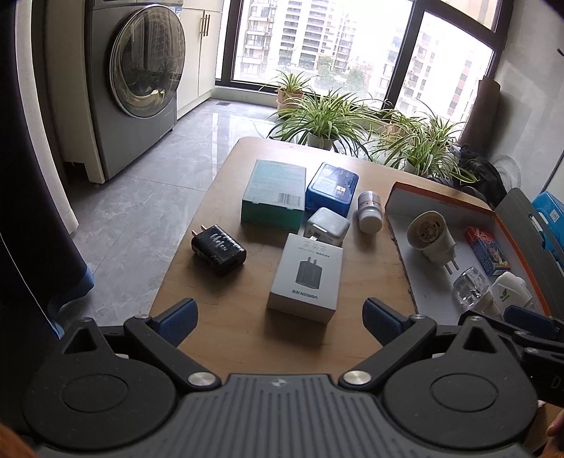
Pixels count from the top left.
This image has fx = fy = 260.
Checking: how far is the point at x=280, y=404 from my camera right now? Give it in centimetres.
5 centimetres

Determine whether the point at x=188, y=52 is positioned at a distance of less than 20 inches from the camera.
nope

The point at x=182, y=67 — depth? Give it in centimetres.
95 centimetres

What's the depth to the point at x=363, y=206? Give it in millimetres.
316 millimetres

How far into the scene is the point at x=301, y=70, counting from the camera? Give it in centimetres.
155 centimetres

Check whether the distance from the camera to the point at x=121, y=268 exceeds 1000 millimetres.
nope

